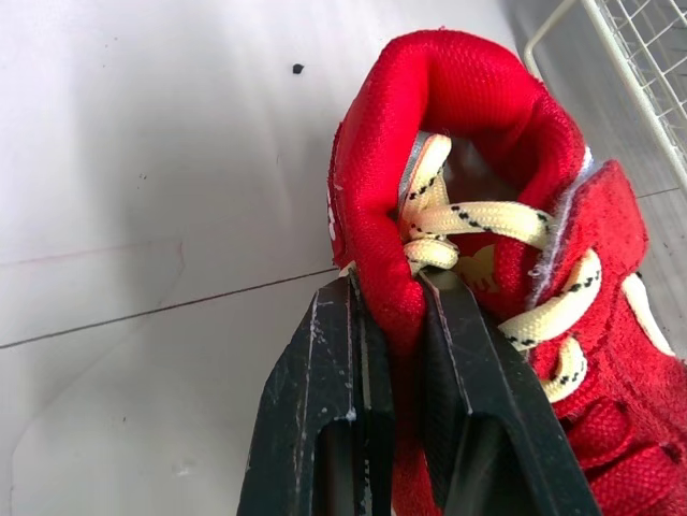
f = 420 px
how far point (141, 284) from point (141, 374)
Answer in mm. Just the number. 24
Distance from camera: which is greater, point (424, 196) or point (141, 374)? point (141, 374)
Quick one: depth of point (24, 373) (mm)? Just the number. 101
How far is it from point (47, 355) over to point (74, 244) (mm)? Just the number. 30
